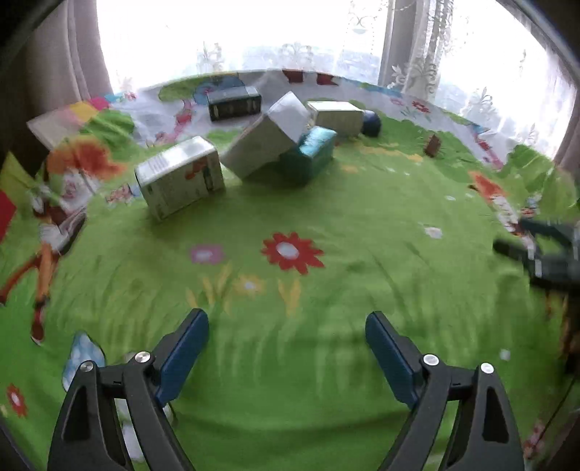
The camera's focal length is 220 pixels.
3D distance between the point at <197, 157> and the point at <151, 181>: 4.0 centimeters
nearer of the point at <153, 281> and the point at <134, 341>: the point at <134, 341>
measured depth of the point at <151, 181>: 13.6 centimeters
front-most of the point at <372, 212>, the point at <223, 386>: the point at <223, 386>
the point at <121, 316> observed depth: 11.4 centimeters
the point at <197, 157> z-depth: 15.2 centimeters
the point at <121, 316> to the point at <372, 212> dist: 20.6 centimeters
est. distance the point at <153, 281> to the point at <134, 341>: 4.4 centimeters
